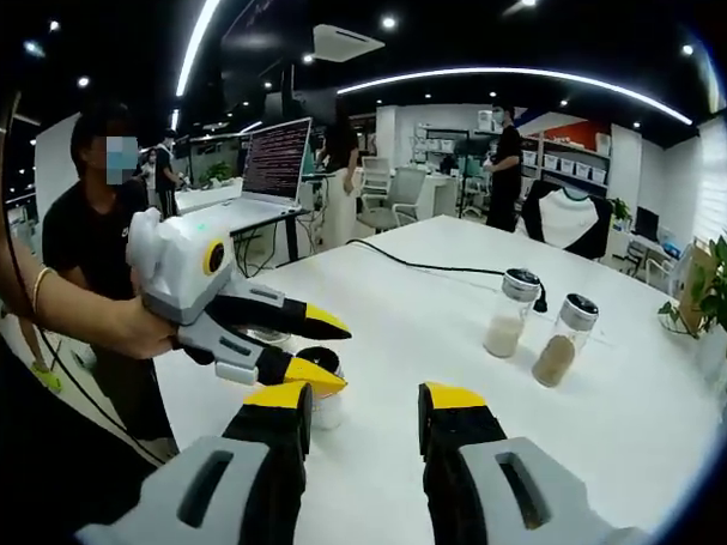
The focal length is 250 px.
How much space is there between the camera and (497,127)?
4.01 m

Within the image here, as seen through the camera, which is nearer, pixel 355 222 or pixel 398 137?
pixel 355 222

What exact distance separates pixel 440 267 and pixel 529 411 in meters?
0.38

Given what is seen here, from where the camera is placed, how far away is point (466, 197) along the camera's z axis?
4.45 m

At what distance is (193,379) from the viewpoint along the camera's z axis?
266mm

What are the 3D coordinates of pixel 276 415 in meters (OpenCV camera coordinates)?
(-0.031, 0.050, 0.074)

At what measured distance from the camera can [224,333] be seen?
16.4 centimetres

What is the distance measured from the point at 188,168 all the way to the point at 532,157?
20.560 feet

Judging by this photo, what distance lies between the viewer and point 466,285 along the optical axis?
52.5 cm

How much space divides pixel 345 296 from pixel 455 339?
0.22 metres

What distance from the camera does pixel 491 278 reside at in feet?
1.82

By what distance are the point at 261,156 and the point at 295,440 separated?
2.755 ft

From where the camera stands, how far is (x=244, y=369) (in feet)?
0.50

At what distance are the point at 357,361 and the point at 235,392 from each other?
0.17 meters

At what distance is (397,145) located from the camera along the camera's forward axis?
5.71 metres

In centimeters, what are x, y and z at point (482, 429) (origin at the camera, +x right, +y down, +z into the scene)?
(3.8, 5.1, 6.3)

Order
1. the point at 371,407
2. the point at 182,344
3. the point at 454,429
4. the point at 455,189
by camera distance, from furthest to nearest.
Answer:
the point at 455,189 > the point at 371,407 > the point at 182,344 > the point at 454,429

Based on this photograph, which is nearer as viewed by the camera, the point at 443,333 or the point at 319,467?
the point at 319,467

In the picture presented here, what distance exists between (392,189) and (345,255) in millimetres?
2090

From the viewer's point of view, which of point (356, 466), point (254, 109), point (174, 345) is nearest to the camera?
point (174, 345)

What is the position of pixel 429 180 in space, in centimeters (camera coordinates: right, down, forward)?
(95.7, -134.3, 341.1)

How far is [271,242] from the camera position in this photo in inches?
86.26

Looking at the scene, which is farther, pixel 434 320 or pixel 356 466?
pixel 434 320
